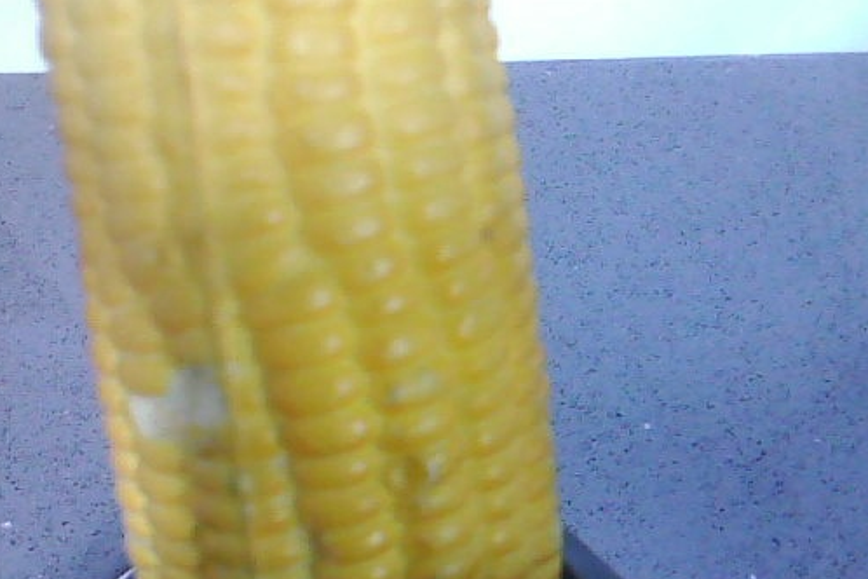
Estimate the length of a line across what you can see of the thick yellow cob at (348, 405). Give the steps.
True span ~ 4.6 cm
Endpoints: (110, 436), (546, 380)
Apparent span = sqrt((546 - 110)**2 + (436 - 380)**2) = 440 px
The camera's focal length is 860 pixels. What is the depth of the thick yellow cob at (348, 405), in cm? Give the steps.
Distance from the camera = focal length * true span / apparent span = 860 * 4.6 / 440 = 9.0 cm
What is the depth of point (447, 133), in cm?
8.0
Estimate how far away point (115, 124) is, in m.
0.078
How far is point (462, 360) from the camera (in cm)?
8.6
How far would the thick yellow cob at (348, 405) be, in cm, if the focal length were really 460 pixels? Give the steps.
Distance from the camera = focal length * true span / apparent span = 460 * 4.6 / 440 = 4.8 cm
